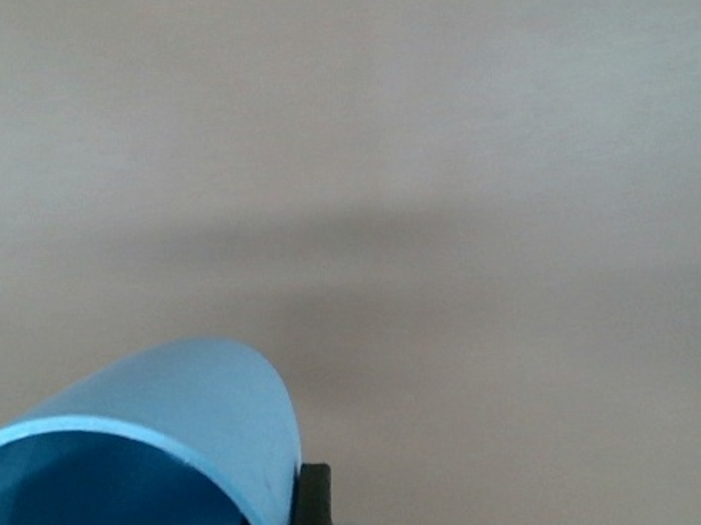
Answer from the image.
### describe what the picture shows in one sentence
A light blue, cup-like object with a rounded end and open rim sits at the lower left with a small dark piece beside it, against a plain greyish-beige surface.

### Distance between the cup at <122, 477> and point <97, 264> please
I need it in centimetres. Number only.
30.3

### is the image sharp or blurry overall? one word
Blurry

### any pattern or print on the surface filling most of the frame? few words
No, it's plain

